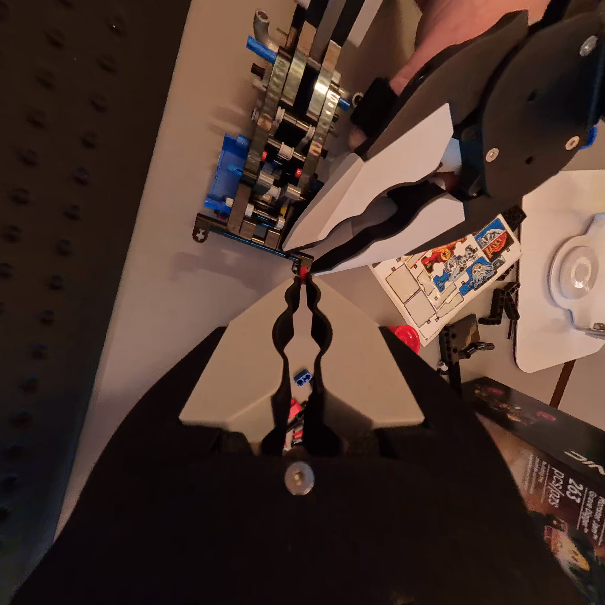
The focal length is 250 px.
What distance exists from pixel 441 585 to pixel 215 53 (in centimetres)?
26.5

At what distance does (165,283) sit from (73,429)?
0.116 meters

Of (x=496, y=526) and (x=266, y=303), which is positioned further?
(x=266, y=303)

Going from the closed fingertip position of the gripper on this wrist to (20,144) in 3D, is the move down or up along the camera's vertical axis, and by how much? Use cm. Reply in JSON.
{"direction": "up", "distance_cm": 7.1}

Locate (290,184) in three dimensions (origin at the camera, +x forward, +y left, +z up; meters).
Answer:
(0.141, 0.007, 0.066)

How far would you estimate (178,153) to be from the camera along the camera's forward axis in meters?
0.176

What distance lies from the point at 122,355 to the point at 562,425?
0.351 m

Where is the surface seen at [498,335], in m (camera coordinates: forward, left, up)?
(0.289, -0.223, -0.038)

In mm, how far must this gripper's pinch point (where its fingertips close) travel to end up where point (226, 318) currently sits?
83

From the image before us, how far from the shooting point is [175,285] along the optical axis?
188mm

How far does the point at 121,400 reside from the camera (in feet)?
0.618

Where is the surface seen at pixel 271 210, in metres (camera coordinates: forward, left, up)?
(0.155, 0.019, 0.057)

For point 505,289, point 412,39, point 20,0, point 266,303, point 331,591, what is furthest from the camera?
point 505,289

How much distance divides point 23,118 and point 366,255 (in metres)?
0.202

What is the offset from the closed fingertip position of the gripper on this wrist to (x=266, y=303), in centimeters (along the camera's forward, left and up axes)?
(-4.6, 1.6, -1.5)

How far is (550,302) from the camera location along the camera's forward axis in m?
0.299

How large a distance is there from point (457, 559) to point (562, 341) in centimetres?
40.6

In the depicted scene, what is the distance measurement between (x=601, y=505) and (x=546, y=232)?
0.832ft

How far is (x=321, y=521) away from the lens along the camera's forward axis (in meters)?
0.044

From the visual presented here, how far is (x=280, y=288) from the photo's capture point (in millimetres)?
117

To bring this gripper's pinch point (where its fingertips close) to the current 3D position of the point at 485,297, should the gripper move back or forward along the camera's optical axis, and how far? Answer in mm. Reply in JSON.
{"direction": "forward", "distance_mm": 123}

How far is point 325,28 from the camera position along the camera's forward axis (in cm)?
12.4

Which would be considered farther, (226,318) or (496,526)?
(226,318)

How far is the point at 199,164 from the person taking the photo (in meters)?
0.181

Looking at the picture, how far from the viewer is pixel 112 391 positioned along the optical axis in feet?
0.610

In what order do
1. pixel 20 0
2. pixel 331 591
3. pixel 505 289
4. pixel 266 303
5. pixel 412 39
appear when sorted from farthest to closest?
pixel 505 289 → pixel 412 39 → pixel 20 0 → pixel 266 303 → pixel 331 591

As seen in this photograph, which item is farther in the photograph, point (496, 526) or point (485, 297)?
point (485, 297)
